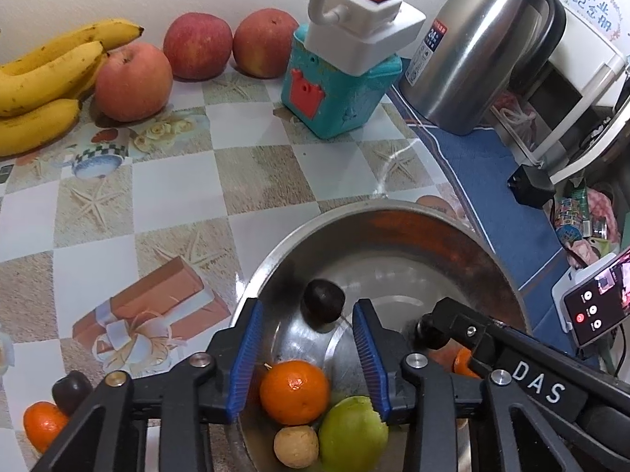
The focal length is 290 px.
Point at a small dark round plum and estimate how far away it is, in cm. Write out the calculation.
Pixel: (322, 296)
Edges: (303, 290), (342, 310)
Size in the image = sqrt((342 - 303)^2 + (310 - 290)^2) = 44 px
Real size: about 2.5 cm
Depth = focal length * real size / size in the image = 290 * 2.5 / 44 = 16.5 cm
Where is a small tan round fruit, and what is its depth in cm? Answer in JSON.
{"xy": [295, 444], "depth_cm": 11.5}
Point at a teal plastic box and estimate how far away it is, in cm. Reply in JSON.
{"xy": [329, 100], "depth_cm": 21.2}
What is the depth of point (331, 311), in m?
0.161
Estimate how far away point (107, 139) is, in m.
0.192
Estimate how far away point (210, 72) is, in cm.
24.5
